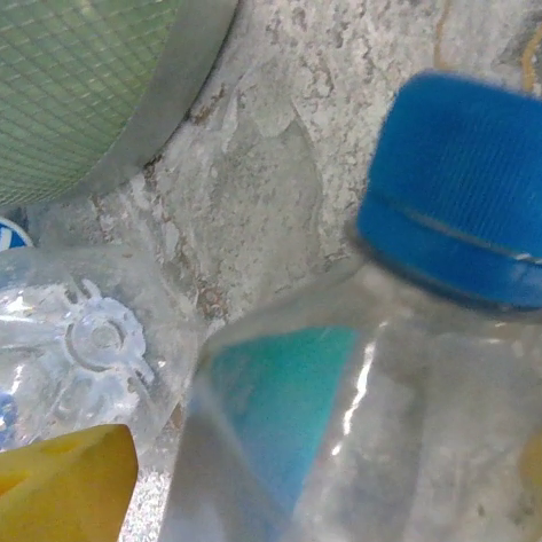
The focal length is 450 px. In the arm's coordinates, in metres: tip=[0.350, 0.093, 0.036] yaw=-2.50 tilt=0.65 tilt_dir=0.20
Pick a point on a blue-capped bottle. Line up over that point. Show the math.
Blue-capped bottle: at (399, 344)
Where the gripper would land: (336, 444)
Error right in the picture: about 0.010 m
Error up in the picture: about 0.021 m
Picture right, in the arm's axes = (cos(yaw), sin(yaw)) = (cos(-2.50), sin(-2.50)) = (-0.801, -0.598)
Picture up, in the arm's axes = (-sin(yaw), cos(yaw)) = (0.598, -0.801)
Move = error right * picture right + error up * picture up = 0.010 * (-0.801, -0.598) + 0.021 * (0.598, -0.801) = (0.005, -0.023) m
Target = tip + move = (0.350, 0.093) + (0.005, -0.023) = (0.355, 0.070) m
Length of the move = sqrt(0.005^2 + (-0.023)^2) = 0.024 m
Lined up before the move (within 0.02 m)? 0.024 >= 0.02, so no
